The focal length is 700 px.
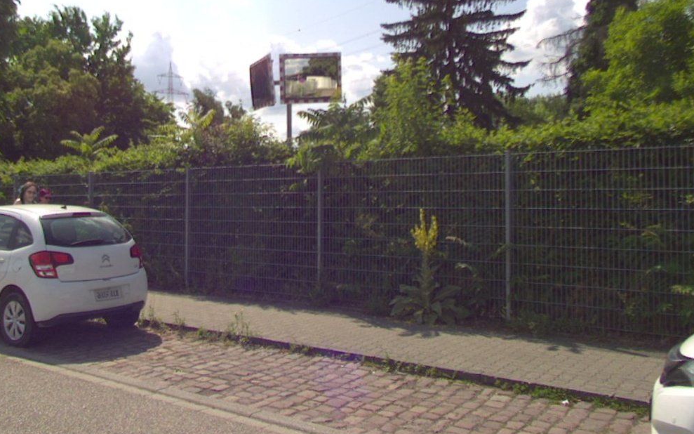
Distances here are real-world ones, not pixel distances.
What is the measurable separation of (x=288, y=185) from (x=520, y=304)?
144 inches

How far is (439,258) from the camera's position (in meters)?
8.84

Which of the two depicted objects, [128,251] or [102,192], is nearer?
[128,251]

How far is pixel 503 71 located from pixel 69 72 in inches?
1144

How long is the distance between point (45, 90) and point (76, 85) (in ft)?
6.20

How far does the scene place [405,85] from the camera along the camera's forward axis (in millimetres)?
10318

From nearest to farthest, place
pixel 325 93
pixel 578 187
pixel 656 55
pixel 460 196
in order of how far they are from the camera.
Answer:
1. pixel 578 187
2. pixel 460 196
3. pixel 325 93
4. pixel 656 55

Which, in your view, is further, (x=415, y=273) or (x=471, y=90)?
(x=471, y=90)

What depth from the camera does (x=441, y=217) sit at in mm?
9322

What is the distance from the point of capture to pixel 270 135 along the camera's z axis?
11.1 metres

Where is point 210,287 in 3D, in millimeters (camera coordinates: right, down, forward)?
(-2113, 1078, 10758)

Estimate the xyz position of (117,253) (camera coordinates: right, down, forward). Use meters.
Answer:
(-2.59, 0.41, 7.68)

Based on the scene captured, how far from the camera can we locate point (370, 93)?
385 inches

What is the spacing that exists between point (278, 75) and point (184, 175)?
235cm

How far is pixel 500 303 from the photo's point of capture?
28.2 feet

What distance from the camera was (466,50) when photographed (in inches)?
1739

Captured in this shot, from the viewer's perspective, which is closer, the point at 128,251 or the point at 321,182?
the point at 128,251

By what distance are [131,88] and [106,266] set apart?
75.3ft

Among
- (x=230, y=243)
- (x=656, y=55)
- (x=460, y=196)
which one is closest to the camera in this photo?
(x=460, y=196)

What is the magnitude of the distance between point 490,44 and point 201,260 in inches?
1381

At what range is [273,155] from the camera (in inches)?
417

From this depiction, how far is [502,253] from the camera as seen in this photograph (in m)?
8.90

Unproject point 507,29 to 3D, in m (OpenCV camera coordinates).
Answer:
(9.75, -11.37, 45.88)
